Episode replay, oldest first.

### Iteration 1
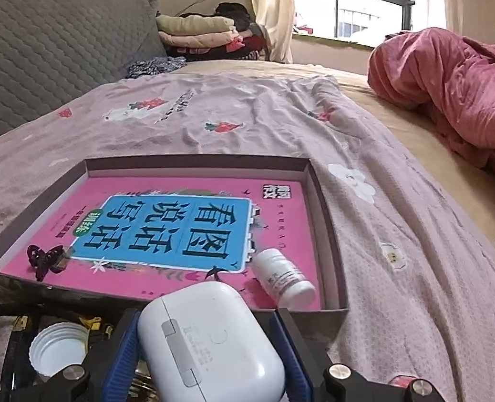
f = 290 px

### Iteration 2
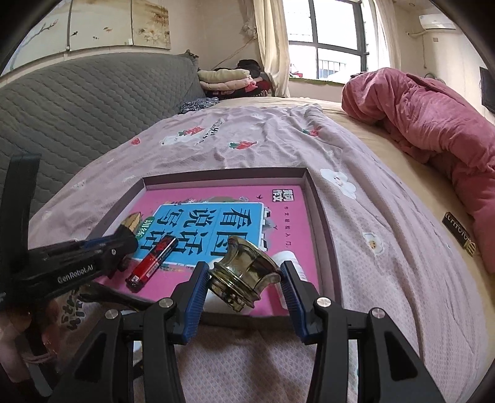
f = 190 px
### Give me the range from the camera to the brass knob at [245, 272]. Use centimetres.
10.3 cm

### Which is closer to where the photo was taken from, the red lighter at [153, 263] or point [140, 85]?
the red lighter at [153, 263]

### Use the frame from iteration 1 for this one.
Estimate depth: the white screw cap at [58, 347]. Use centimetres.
15.3 cm

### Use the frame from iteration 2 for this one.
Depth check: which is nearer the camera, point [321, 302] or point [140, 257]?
point [321, 302]

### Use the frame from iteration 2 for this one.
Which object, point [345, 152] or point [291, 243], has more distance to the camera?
point [345, 152]

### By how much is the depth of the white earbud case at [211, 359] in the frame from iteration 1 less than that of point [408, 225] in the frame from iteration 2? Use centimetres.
12.0 cm

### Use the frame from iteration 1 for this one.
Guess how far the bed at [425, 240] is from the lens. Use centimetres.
27.2 cm

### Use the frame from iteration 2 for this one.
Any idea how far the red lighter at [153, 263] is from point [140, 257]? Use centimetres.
3.7 cm

